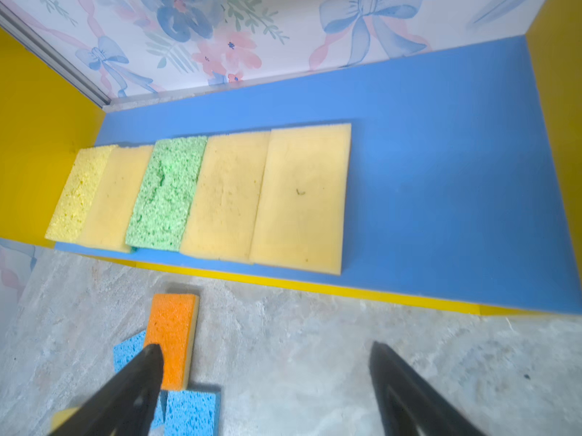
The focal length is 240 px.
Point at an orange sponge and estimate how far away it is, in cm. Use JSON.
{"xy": [174, 307], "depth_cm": 36.3}
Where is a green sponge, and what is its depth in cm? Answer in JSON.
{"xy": [169, 184], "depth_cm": 25.2}
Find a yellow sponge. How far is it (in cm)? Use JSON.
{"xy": [70, 215], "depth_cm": 30.0}
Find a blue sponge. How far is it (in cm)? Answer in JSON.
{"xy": [193, 407], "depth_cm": 31.8}
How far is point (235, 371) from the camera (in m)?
0.328
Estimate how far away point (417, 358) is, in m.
0.268
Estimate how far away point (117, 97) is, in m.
0.682
